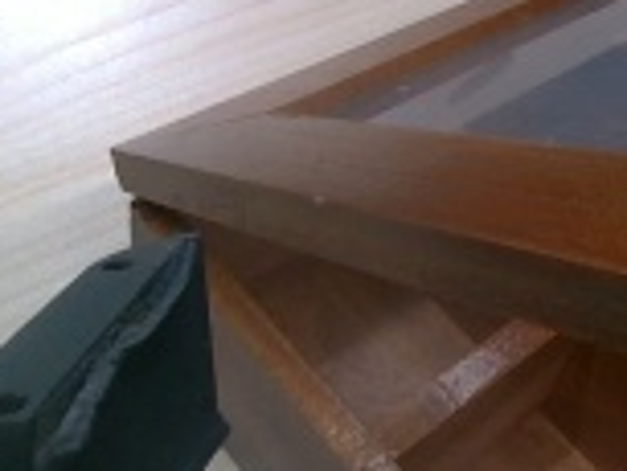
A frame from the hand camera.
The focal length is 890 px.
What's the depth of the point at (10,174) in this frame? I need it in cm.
24.1 centimeters, roughly.
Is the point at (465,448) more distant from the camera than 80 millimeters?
yep
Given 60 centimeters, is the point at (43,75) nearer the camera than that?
yep
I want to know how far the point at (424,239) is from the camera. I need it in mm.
97 millimeters, roughly.
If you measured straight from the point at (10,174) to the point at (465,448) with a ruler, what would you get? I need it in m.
That's roughly 0.135 meters.
